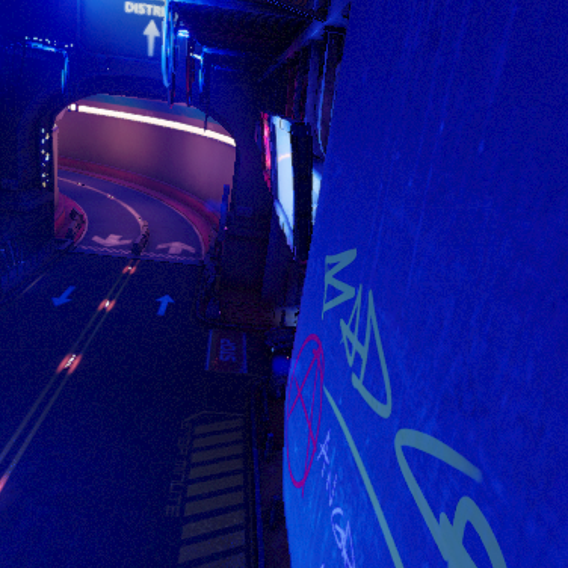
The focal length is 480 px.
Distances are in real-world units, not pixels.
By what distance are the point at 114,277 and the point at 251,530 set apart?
2047 cm

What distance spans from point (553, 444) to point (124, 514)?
14.7 m

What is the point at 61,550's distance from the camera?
12223 millimetres

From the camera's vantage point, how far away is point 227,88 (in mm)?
27368

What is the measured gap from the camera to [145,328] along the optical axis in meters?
24.3

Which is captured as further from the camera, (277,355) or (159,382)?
(277,355)

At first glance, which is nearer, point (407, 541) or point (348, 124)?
point (407, 541)

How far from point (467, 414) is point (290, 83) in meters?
10.9

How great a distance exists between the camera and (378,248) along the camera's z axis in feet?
9.59

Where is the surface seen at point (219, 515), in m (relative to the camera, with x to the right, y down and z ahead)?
(-1.95, 6.79, 14.20)

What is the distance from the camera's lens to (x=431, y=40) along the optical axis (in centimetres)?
245

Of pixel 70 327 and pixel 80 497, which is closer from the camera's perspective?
pixel 80 497

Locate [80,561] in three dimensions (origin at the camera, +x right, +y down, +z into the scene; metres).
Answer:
(-5.22, 7.05, 12.06)

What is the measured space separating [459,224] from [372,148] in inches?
57.0

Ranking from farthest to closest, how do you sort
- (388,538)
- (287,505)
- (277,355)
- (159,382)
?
(277,355)
(159,382)
(287,505)
(388,538)

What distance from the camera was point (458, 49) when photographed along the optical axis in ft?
7.02

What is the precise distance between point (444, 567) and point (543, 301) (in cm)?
106

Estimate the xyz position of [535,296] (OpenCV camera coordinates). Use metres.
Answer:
(0.73, 0.04, 1.48)

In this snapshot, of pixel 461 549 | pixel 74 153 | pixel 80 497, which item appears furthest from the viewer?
pixel 74 153

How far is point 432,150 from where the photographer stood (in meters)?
2.30

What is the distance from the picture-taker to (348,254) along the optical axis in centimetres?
358

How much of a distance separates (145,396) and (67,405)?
294cm

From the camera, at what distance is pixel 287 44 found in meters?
10.4
